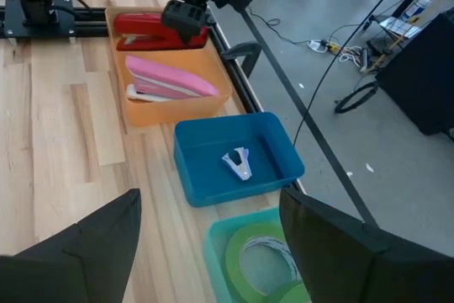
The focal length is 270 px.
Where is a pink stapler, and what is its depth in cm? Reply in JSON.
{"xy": [165, 83], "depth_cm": 46.5}
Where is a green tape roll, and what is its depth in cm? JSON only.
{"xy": [261, 234], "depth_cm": 39.6}
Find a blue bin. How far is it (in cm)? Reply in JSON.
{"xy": [208, 137], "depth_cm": 46.7}
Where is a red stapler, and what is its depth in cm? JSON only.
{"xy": [148, 36], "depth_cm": 47.0}
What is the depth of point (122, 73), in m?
0.510
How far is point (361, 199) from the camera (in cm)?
152.4
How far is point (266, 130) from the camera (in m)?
0.490
